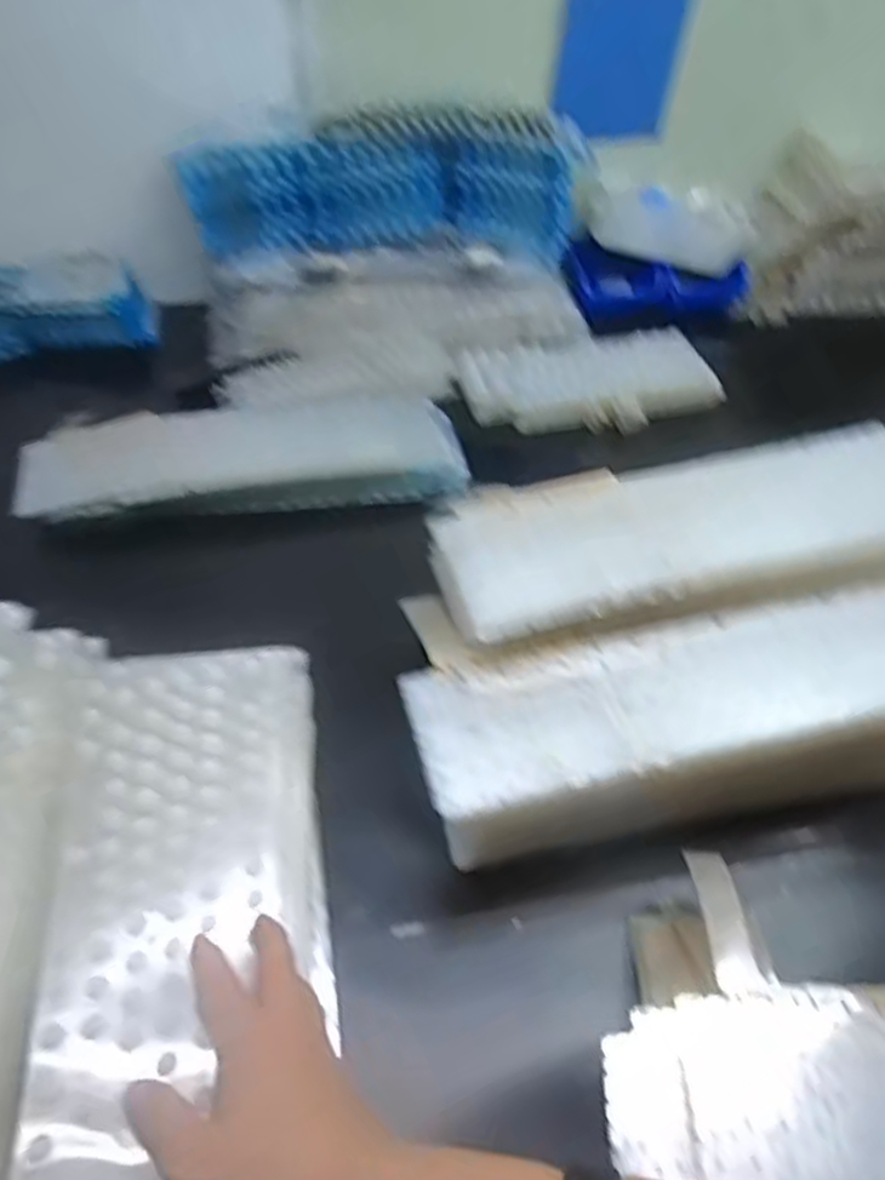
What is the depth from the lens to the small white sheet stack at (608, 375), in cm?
105.5
